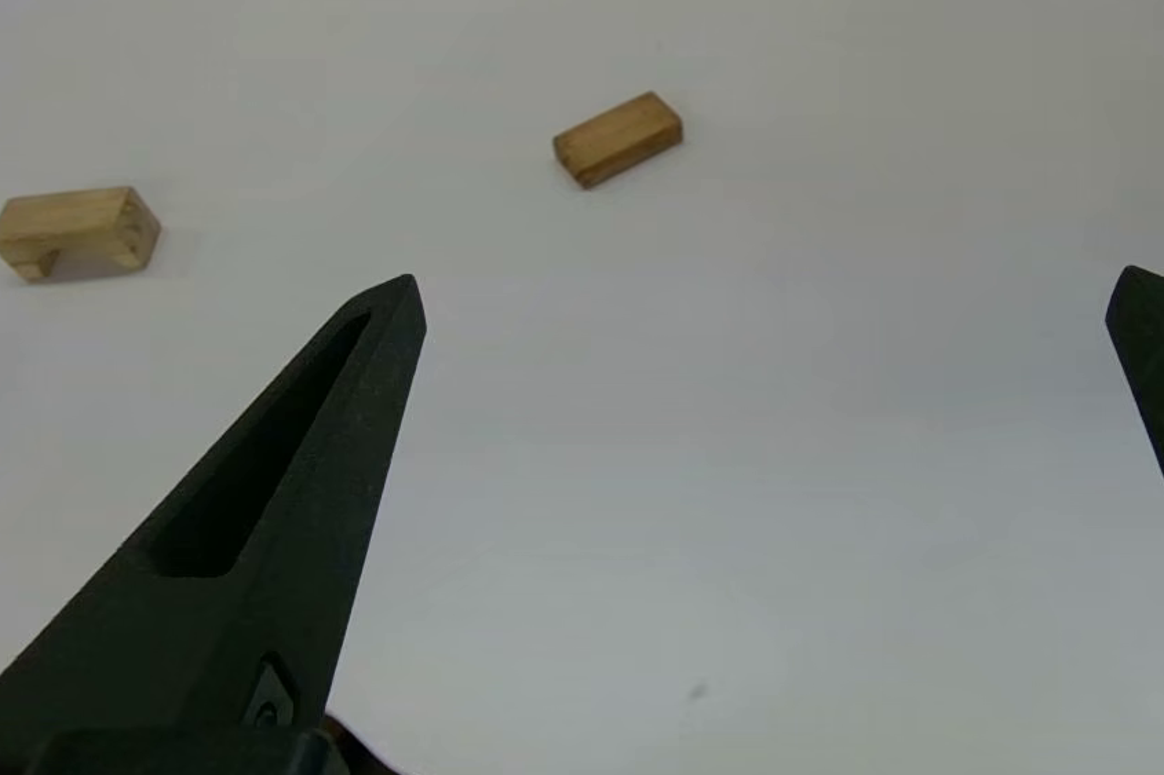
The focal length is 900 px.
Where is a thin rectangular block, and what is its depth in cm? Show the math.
Pixel: (617, 138)
Endpoints: (562, 167), (674, 111)
Apparent span = sqrt((674 - 562)^2 + (167 - 111)^2) = 125 px
True span: about 6.8 cm
Distance from the camera = focal length * true span / apparent span = 900 * 6.8 / 125 = 49.0 cm
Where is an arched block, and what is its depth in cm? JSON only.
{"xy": [72, 229], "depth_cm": 40.9}
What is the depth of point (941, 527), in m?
0.365
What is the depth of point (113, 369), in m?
0.413
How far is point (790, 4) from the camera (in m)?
0.561
